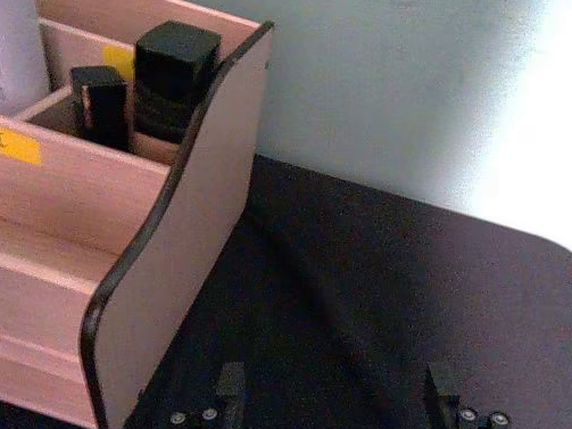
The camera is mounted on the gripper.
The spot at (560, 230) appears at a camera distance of 40.3 cm.
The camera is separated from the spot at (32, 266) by 16.1 cm.
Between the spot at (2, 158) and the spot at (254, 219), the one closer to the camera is the spot at (2, 158).
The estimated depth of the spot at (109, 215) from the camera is 21.4 cm.
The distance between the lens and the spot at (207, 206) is 23.6 cm.
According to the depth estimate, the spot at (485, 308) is 30.9 cm from the camera.
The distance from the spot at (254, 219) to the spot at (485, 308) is 17.9 cm.
